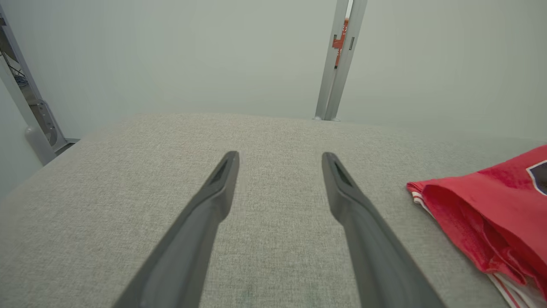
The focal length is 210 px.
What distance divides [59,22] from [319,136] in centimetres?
84.7

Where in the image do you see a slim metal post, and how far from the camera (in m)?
[344, 60], 0.642 m

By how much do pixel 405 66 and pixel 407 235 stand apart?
0.630 meters

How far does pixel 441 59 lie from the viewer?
2.076 ft

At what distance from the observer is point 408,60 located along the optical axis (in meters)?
0.635

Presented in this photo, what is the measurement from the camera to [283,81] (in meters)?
0.679

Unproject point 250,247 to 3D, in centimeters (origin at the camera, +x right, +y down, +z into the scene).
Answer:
(-2.1, 9.0, 18.3)

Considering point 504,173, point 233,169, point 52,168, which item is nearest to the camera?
point 233,169

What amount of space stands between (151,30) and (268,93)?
0.399m

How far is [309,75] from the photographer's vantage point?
26.28 inches

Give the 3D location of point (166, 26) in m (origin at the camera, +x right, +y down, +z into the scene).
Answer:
(-0.318, -0.352, 0.591)

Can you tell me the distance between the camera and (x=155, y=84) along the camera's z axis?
2.252 feet

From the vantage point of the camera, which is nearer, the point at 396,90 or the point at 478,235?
the point at 478,235

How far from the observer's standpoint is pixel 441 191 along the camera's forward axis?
0.213 m

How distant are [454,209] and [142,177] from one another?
348 millimetres

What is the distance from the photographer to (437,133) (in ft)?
1.386

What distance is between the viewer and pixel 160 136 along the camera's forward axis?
0.326 meters

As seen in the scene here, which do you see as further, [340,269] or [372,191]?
[372,191]
